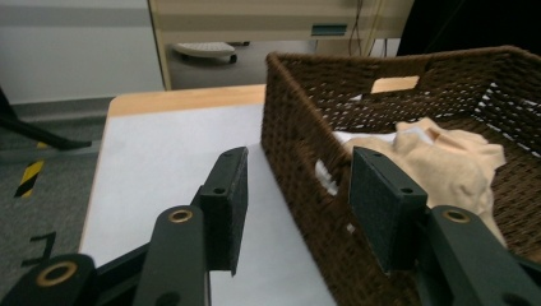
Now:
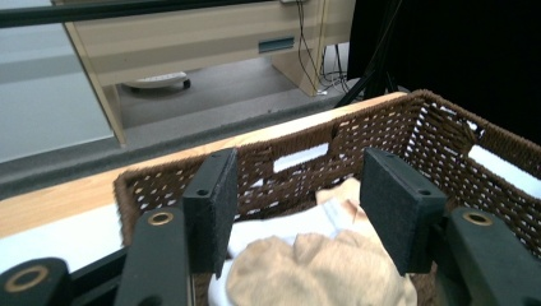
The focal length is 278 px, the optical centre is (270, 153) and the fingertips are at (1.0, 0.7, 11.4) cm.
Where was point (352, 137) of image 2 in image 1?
[440, 76]
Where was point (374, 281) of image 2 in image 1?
[466, 170]
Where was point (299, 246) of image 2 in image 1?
[399, 140]
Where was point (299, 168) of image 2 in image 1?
[390, 95]
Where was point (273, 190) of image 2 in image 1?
[367, 108]
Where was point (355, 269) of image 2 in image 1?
[448, 161]
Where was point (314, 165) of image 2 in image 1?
[403, 95]
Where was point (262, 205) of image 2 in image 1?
[350, 124]
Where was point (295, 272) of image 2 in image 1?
[395, 158]
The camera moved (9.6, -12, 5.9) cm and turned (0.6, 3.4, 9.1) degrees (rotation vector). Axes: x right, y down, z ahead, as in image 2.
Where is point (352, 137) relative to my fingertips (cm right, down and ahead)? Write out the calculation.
Same point in image 1: (440, 76)
Lens distortion: small
Corrected for the turn = (440, 76) rotated by (-0.6, -3.4, -9.1) degrees = (404, 58)
Parallax in y = 58 - 137 = -79 px
Pixels from centre = 58 - 153 = -95 px
Depth = (focal length * move down - pixels from centre * move ahead) / parallax = (278 * (-12) - (-95) * 5.9) / (-79) = (-3336 - (-560.5)) / (-79) = -2775.5 / (-79) = 35.1 cm
Right of the camera = (x - centre x) * depth / focal length = (352 - 270) * 35.1 / 278 = 10.4 cm
Down from the camera = (y - centre y) * depth / focal length = (137 - 153) * 35.1 / 278 = -2.0 cm
From the fingertips = (right, down, depth) - fingertips = (10.4, -2.0, 35.1) - (1.0, 0.7, 11.4) = (9.4, -2.7, 23.7) cm
Between the fingers? no
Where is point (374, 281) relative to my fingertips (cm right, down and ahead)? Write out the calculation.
Same point in image 1: (466, 170)
Lens distortion: small
Corrected for the turn = (466, 170) rotated by (-0.6, -3.4, -9.1) degrees = (443, 143)
Parallax in y = 143 - 281 = -138 px
Pixels from centre = 143 - 153 = -10 px
Depth = (focal length * move down - pixels from centre * move ahead) / parallax = (278 * (-12) - (-10) * 5.9) / (-138) = (-3336 - (-59)) / (-138) = -3277 / (-138) = 23.7 cm
Right of the camera = (x - centre x) * depth / focal length = (374 - 270) * 23.7 / 278 = 8.9 cm
Down from the camera = (y - centre y) * depth / focal length = (281 - 153) * 23.7 / 278 = 10.9 cm
From the fingertips = (right, down, depth) - fingertips = (8.9, 10.9, 23.7) - (1.0, 0.7, 11.4) = (7.9, 10.2, 12.3) cm
Between the fingers? no
